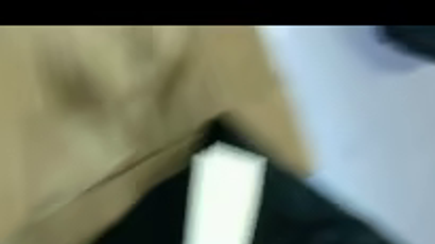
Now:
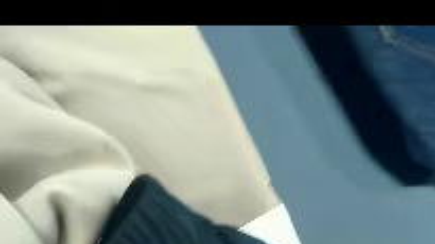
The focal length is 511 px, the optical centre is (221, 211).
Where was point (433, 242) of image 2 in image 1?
[403, 105]
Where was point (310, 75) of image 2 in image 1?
out of view
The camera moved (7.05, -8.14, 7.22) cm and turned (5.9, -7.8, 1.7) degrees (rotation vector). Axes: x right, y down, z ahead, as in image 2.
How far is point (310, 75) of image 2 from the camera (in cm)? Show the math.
In image 1: out of view, so can't triangulate
Estimated depth ≈ 36.5 cm
